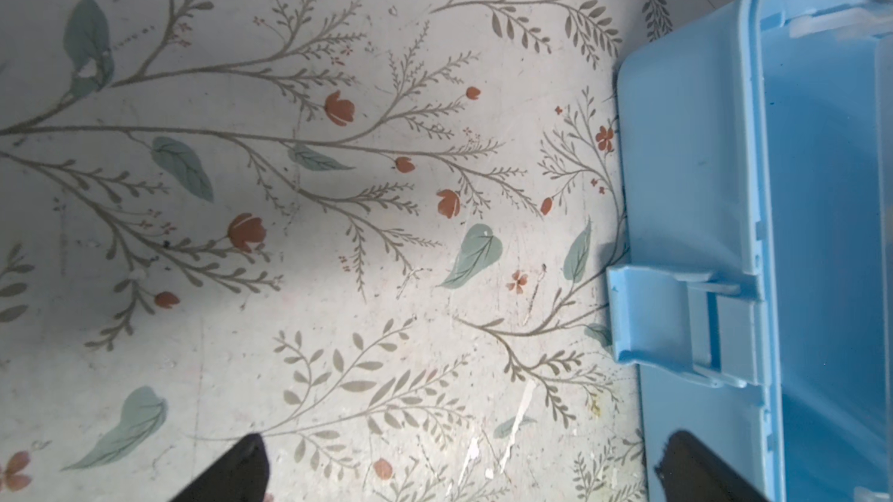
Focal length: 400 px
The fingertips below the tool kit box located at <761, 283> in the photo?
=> Yes
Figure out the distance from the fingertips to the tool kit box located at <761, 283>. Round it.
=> About 14 centimetres
